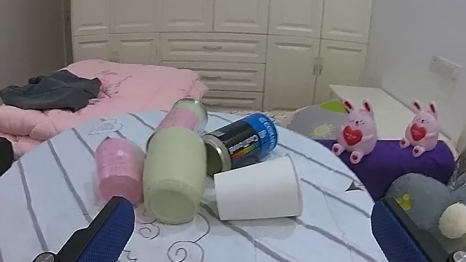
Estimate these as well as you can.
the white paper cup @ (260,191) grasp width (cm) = 6
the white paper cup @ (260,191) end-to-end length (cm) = 9
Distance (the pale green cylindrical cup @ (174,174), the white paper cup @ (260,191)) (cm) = 9
